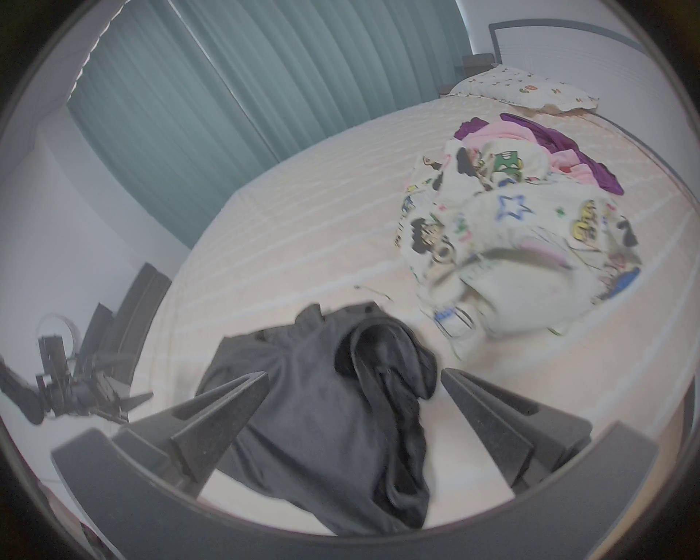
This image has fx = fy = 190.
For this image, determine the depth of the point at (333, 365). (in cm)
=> 17.5 centimetres
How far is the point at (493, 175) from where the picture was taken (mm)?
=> 148 millimetres
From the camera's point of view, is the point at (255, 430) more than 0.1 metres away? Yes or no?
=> yes
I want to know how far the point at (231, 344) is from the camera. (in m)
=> 0.247 metres
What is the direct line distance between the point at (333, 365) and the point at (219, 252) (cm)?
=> 58.6 centimetres
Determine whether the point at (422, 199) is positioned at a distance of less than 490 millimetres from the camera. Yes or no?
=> yes
